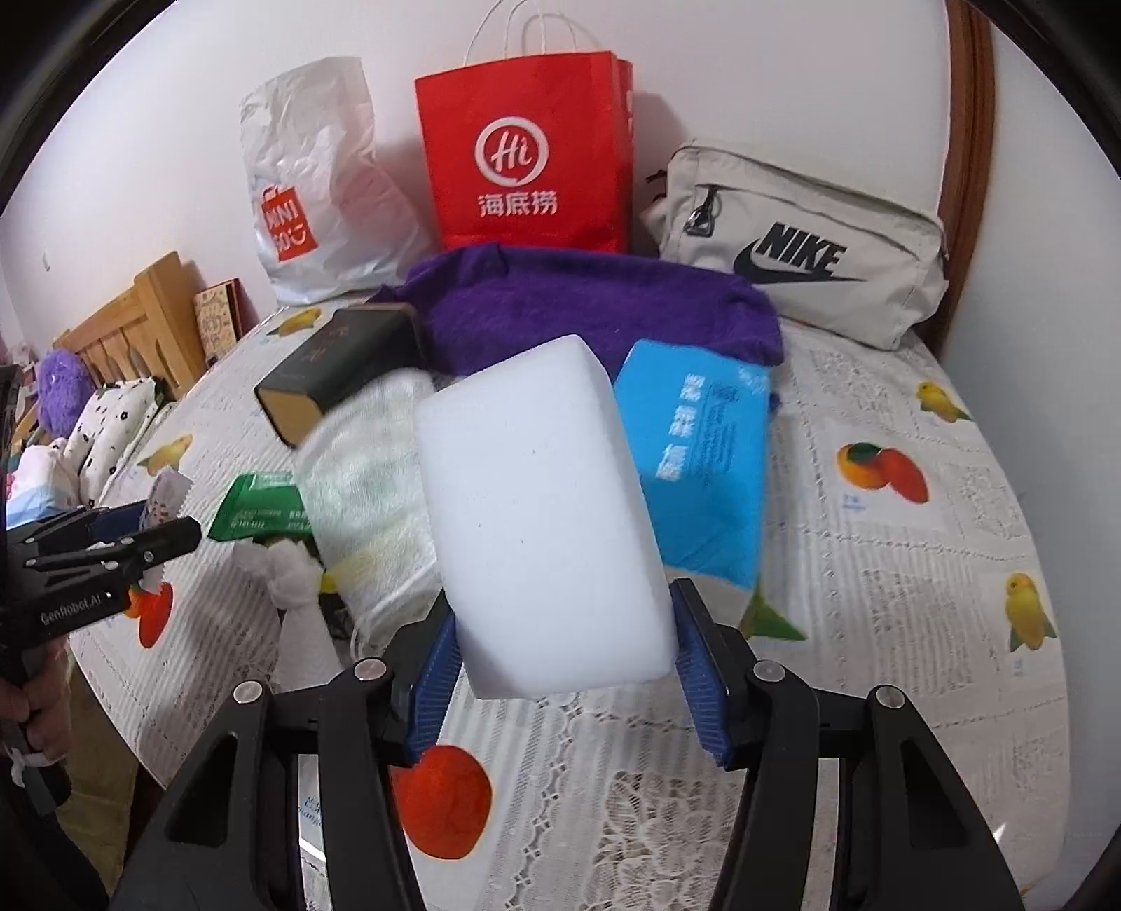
If the white sponge block near (543, 532) were picked up and set down at the light grey Nike backpack near (846, 261), which way would it have moved across the image: left or right?
Right
hey, quick one: if someone slid the purple towel near (488, 302) over to the white sponge block near (543, 532), would it be getting closer to the camera or farther from it?
Closer
In comparison to the white sponge block near (543, 532), how is the red paper bag near (527, 140) placed relative to the camera: closer or farther?
Farther
Up or down in the image: which way must the white sponge block near (543, 532) move to reach the purple towel near (488, 302)?
Up
What horizontal direction, left or right, takes the white sponge block near (543, 532) to the white Miniso plastic bag near (336, 225) in this picture?
Left
In this image, would the light grey Nike backpack near (846, 261) be right or left of the purple towel near (488, 302)?
Right
Seen from the camera, does the white sponge block near (543, 532) have to move closer or farther to get over to the white Miniso plastic bag near (336, 225)?
Farther
Is the red paper bag near (527, 140) sitting left or right of the light grey Nike backpack near (846, 261) in the photo?
Left
